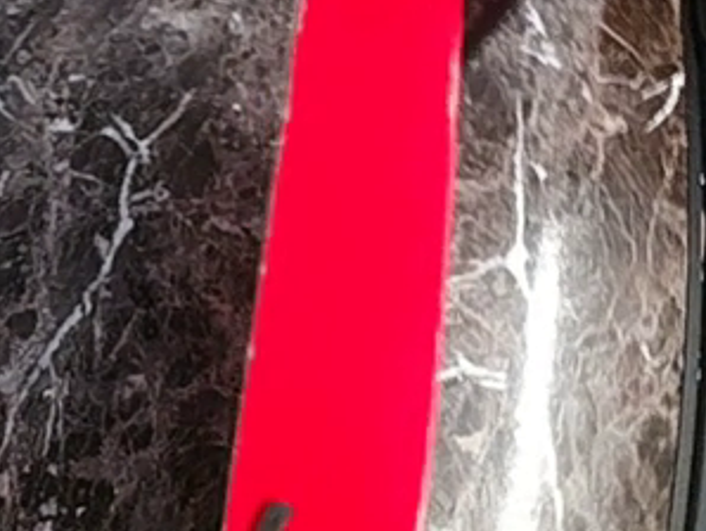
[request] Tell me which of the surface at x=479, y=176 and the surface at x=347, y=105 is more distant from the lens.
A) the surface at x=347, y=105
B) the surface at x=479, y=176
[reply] B
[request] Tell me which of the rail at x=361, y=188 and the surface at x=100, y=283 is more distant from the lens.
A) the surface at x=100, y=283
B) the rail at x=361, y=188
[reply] A
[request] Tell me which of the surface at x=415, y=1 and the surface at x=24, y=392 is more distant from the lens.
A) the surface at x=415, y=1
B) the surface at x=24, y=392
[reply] B
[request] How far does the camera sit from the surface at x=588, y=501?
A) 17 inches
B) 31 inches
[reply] A
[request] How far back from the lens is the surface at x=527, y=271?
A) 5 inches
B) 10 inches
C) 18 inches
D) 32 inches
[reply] C
